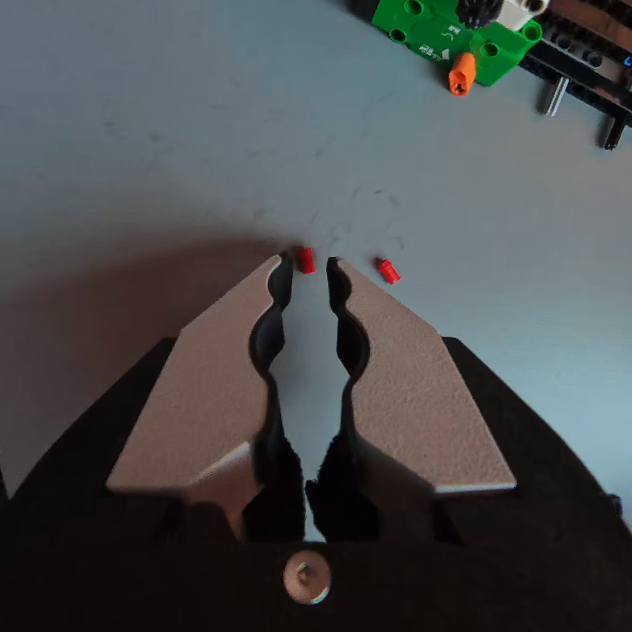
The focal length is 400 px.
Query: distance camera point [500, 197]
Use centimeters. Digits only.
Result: 17.0
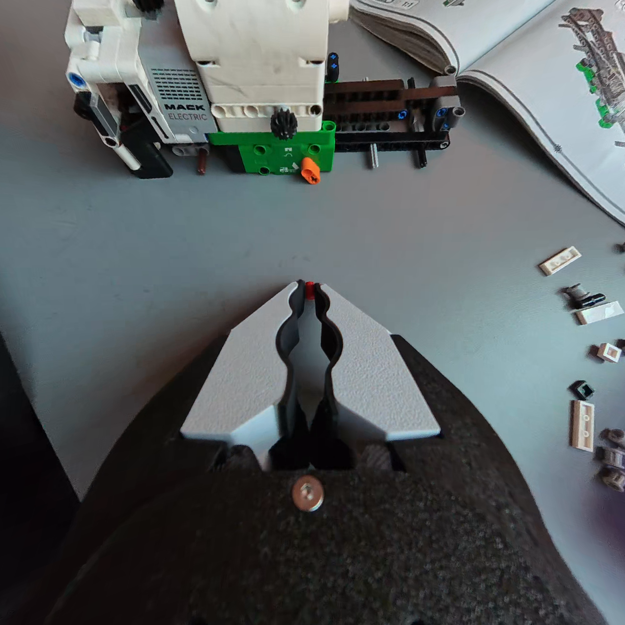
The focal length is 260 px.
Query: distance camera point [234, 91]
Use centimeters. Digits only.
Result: 12.2
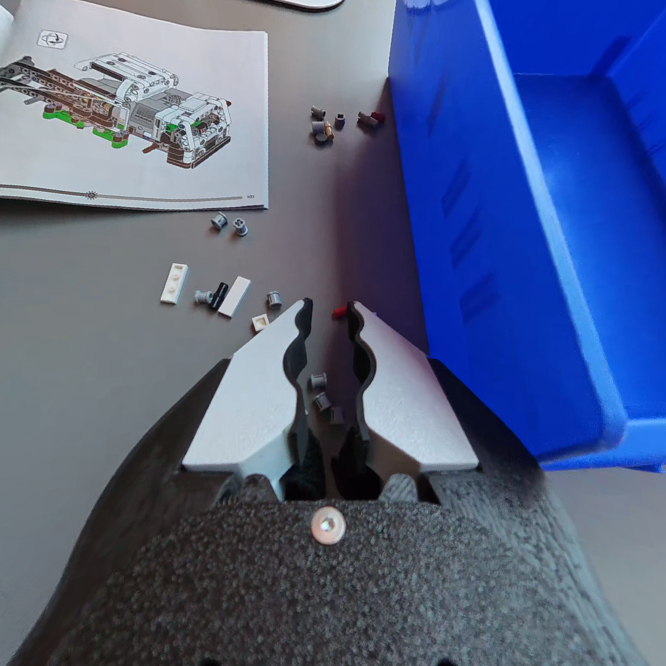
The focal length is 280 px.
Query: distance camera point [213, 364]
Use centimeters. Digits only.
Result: 14.9
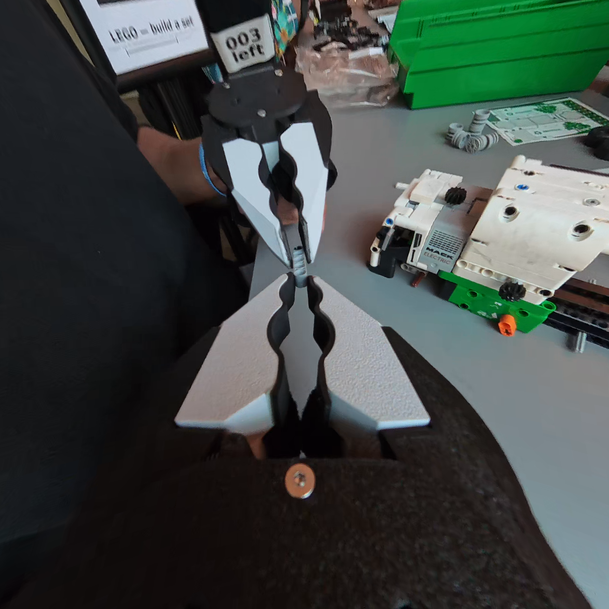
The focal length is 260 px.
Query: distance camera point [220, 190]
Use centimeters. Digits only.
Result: 33.0
